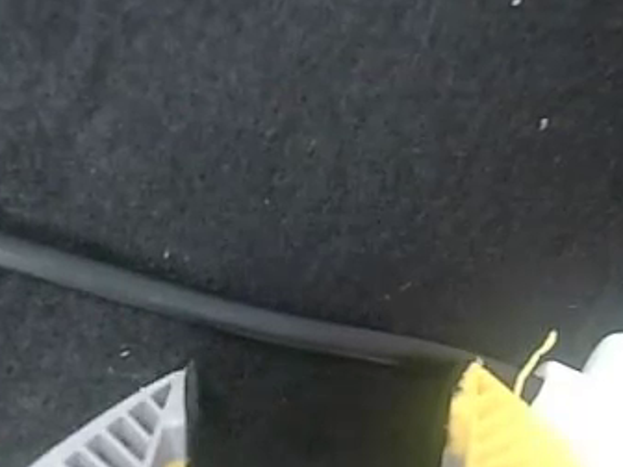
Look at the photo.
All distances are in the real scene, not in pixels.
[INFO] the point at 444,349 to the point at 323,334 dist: 0.7 in.
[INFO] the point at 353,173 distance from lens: 4.8 in.
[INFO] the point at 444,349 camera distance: 5.1 in.
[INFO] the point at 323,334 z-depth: 4.9 in.
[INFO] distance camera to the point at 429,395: 5.2 in.
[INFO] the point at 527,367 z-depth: 5.2 in.
